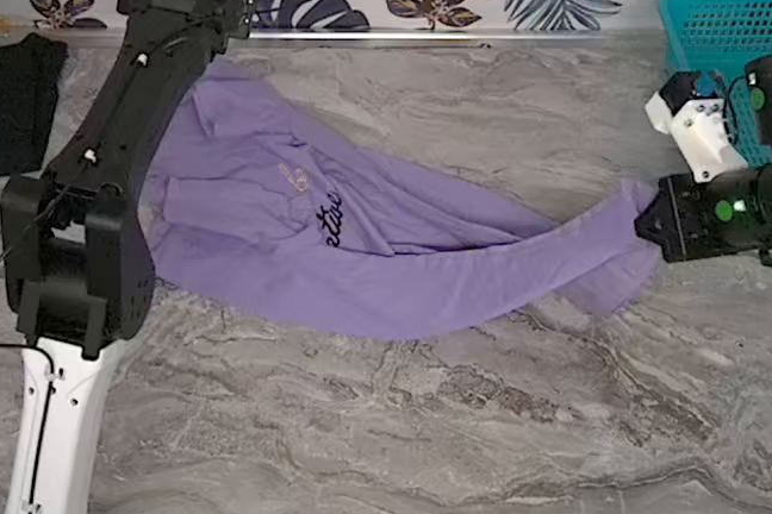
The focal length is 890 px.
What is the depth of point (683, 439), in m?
0.894
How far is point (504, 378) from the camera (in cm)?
93.1
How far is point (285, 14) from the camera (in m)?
1.262
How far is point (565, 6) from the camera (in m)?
1.255
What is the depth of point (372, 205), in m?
1.059
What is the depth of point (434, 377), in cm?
93.1
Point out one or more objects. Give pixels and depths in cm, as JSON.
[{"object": "purple t-shirt", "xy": [280, 210], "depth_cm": 105.1}, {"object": "teal plastic basket", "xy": [721, 32], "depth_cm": 118.7}]
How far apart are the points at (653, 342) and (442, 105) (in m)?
0.395
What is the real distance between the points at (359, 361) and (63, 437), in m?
0.372
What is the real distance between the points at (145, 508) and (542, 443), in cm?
39.4
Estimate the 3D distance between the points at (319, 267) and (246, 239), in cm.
9.4
